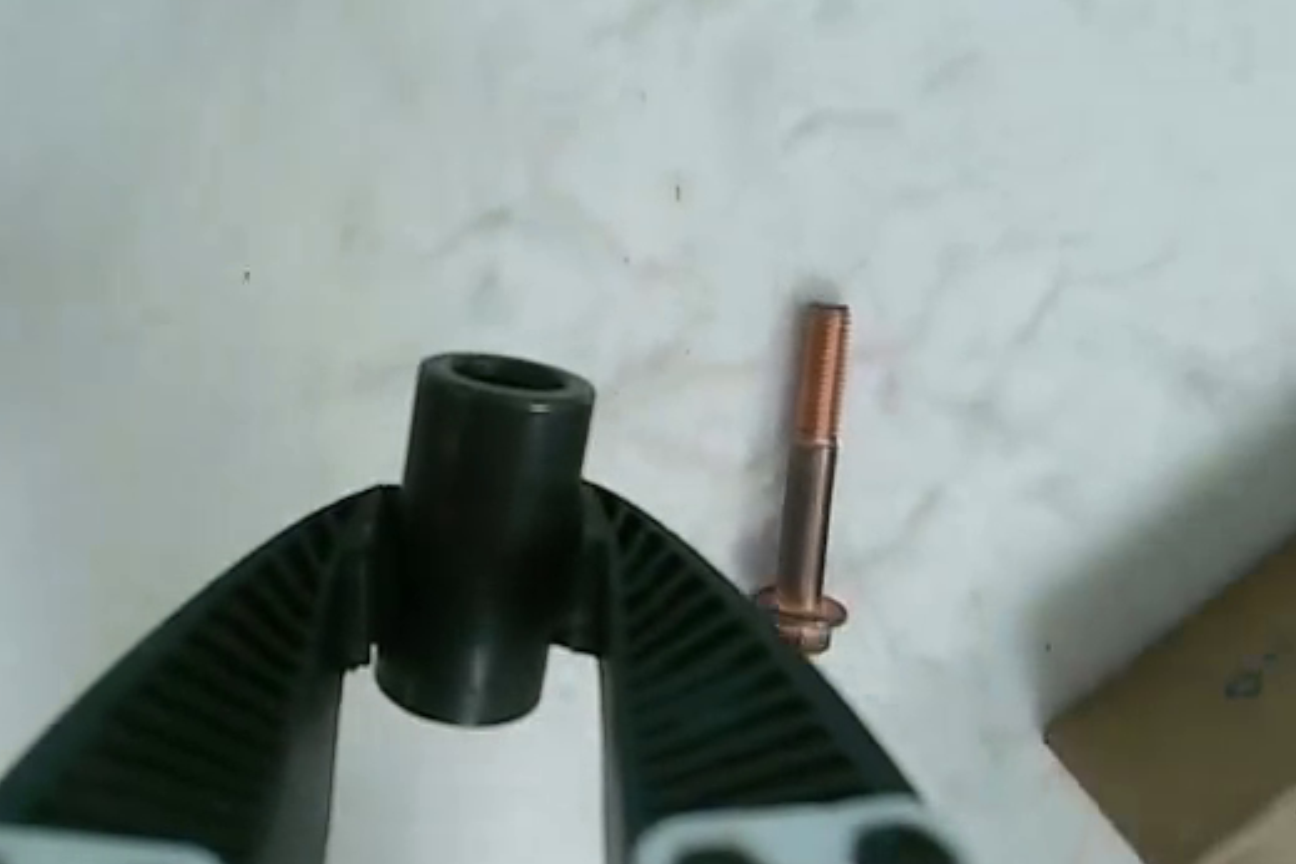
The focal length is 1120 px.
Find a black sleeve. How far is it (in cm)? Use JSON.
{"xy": [500, 445], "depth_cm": 12.0}
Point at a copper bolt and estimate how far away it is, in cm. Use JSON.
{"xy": [815, 470], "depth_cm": 23.2}
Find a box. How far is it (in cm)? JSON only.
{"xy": [1199, 747], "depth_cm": 22.5}
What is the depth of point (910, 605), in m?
0.25
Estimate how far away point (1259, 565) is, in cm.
24.3
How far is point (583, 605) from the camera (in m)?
0.12
